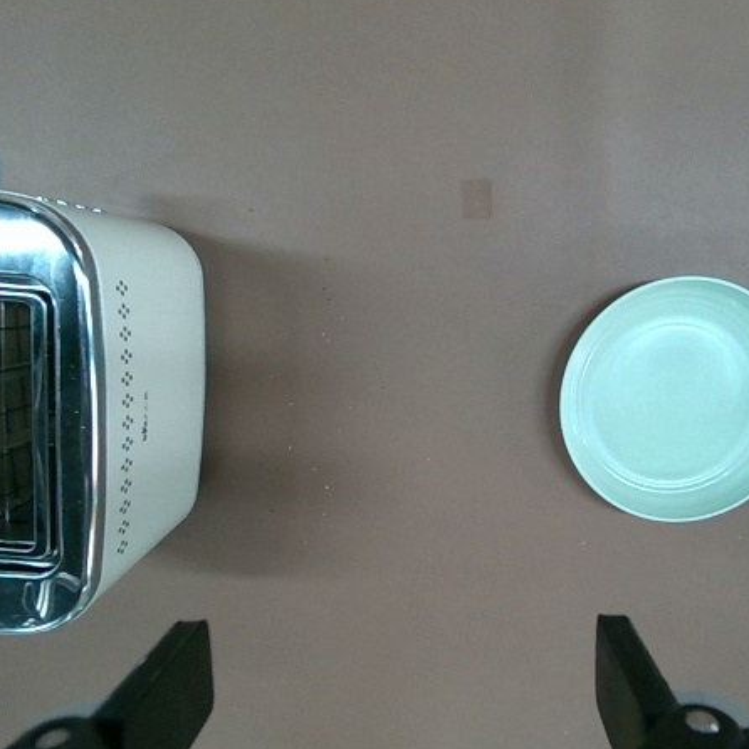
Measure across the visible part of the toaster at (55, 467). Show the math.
Actual span ≈ 24.0 cm
Edge pixels: (55, 200), (55, 627)
Apparent span = 627 - 200 = 427 px
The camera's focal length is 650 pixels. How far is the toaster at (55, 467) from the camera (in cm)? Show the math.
Depth = focal length × actual span / apparent span = 650 × 24.0 / 427 = 36.5 cm
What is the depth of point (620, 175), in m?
0.510
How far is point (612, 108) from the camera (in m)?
0.502
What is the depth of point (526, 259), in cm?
51.9
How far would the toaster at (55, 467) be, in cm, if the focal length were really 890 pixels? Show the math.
Depth = focal length × actual span / apparent span = 890 × 24.0 / 427 = 50.0 cm
